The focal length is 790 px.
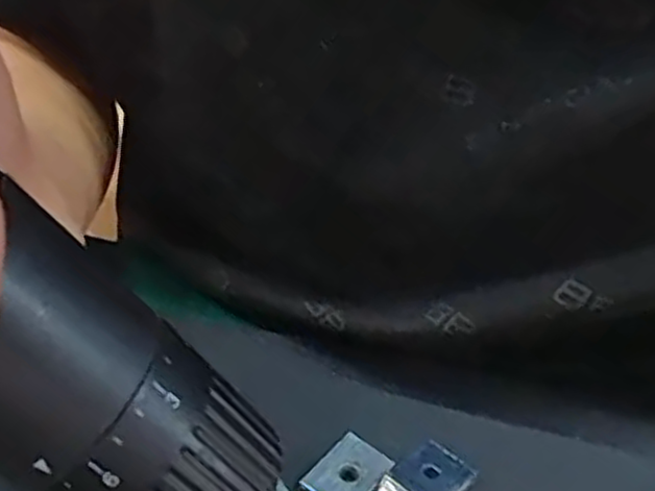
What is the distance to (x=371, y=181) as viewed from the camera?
252 millimetres

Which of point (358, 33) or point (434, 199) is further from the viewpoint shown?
point (434, 199)

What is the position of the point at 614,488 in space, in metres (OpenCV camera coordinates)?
(0.099, 0.085, 0.285)

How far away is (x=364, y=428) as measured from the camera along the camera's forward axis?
0.932 ft

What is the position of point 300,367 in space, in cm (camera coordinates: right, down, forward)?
(-1.0, 4.6, 29.5)

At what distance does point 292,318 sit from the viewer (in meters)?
0.303

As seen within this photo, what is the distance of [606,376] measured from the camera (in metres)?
0.324

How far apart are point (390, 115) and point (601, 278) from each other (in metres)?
0.079

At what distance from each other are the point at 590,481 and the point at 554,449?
15 mm

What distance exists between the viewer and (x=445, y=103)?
0.759ft

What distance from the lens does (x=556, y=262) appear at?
0.249 m

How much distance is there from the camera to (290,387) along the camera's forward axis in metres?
0.291

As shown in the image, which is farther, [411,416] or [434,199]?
[411,416]

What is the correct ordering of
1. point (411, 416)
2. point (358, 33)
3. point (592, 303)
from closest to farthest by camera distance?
1. point (358, 33)
2. point (592, 303)
3. point (411, 416)

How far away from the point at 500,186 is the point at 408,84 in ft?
0.133

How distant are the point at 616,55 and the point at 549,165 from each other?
0.114 ft

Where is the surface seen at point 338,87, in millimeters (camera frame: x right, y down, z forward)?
(3, -46, 236)

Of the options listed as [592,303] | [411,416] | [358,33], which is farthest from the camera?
[411,416]

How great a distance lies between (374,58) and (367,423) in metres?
0.130

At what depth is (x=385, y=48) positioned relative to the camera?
0.740ft

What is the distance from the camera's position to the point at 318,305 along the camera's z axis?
28.9cm

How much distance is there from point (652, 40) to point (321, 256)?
0.121 meters

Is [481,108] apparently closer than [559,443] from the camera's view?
Yes
